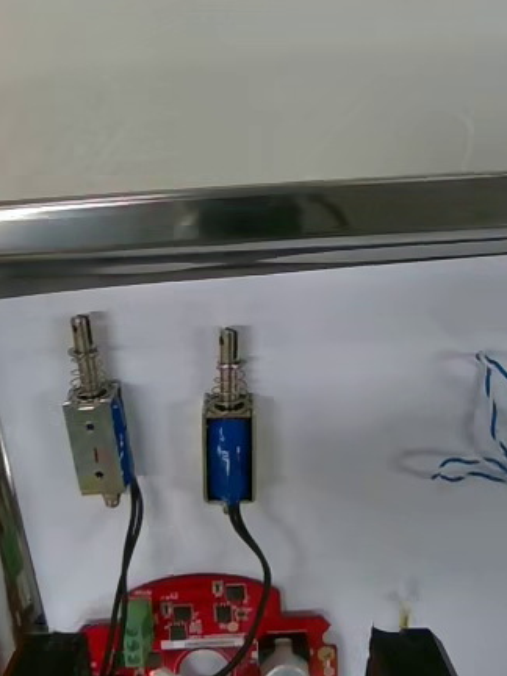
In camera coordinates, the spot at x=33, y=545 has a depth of 0.195 m.
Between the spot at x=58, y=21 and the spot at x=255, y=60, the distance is 0.050 m.
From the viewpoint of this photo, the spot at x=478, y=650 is 0.218 m away.
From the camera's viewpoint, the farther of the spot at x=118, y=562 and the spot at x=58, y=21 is the spot at x=118, y=562.
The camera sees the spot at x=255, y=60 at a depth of 0.159 m.
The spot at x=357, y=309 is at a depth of 0.177 m.
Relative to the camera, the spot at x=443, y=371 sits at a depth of 0.184 m.
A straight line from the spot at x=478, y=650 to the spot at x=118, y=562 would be 0.133 m long.
